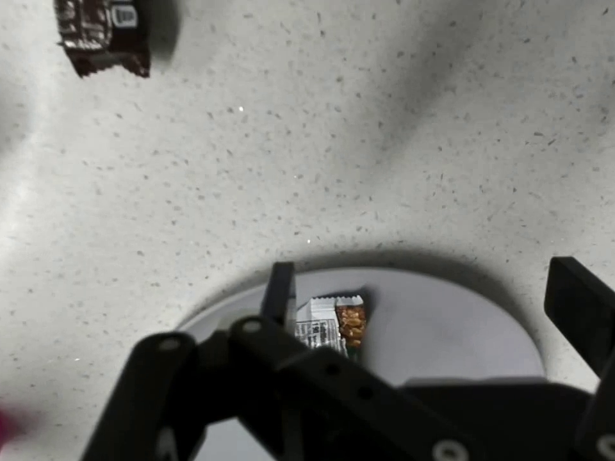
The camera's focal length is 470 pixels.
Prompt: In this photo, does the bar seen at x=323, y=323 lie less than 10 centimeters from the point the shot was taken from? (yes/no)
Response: No.

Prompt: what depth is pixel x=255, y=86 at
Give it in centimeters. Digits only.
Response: 20.2

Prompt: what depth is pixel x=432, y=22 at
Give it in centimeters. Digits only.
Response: 19.3

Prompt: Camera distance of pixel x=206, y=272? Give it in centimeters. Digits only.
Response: 25.0

